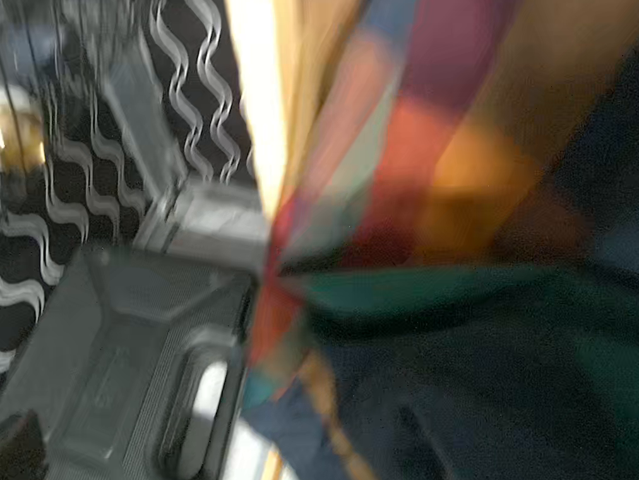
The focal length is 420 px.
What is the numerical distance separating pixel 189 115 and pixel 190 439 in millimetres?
304

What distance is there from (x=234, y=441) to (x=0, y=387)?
0.192 meters

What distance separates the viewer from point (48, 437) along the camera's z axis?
29.2 centimetres

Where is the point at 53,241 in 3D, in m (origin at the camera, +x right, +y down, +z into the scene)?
(-0.245, 0.002, 0.355)

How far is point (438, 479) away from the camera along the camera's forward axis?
13.7cm

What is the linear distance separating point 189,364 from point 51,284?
0.502 feet

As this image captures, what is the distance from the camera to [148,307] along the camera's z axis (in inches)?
13.65

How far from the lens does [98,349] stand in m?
0.326

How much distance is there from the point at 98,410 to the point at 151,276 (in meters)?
0.108

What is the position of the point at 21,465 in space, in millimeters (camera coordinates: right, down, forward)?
(-63, 45, 84)

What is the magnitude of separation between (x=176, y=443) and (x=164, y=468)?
0.023 metres

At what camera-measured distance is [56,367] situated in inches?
12.46

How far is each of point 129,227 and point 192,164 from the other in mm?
108

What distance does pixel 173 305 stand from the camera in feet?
1.145

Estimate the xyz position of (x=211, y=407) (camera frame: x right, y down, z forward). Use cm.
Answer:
(-9.3, 13.1, 35.8)

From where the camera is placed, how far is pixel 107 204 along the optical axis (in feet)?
1.393

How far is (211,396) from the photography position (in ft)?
1.188

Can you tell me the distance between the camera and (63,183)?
0.355m
